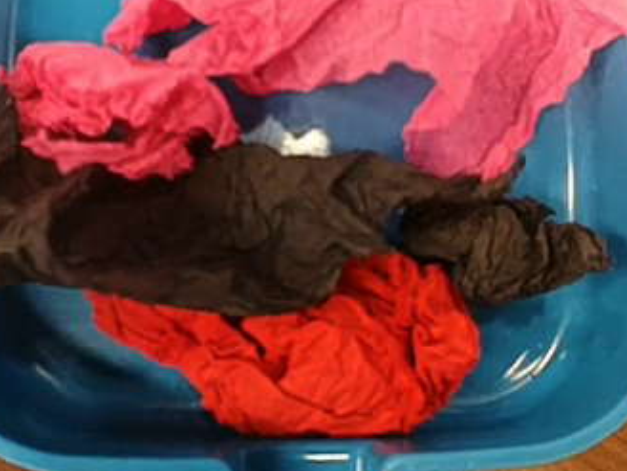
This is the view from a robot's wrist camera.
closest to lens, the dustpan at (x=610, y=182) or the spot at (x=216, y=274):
The spot at (x=216, y=274).
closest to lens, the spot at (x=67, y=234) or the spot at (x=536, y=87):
The spot at (x=67, y=234).
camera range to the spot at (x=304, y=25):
9.9 centimetres.
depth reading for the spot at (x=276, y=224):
8.9 centimetres.
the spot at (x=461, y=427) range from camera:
9.5 centimetres.
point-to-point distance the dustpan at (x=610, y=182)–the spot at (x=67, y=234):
8.8 centimetres.
